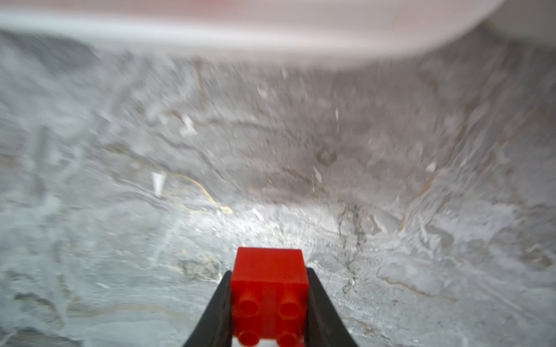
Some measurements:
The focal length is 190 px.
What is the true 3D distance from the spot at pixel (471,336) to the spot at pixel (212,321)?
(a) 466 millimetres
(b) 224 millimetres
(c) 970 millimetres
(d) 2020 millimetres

(b) 224 millimetres

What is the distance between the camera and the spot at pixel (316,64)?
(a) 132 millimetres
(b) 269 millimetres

(a) 132 millimetres

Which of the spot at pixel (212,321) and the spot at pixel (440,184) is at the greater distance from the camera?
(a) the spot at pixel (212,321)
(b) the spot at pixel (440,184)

(b) the spot at pixel (440,184)

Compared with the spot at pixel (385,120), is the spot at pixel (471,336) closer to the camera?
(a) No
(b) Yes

(a) No

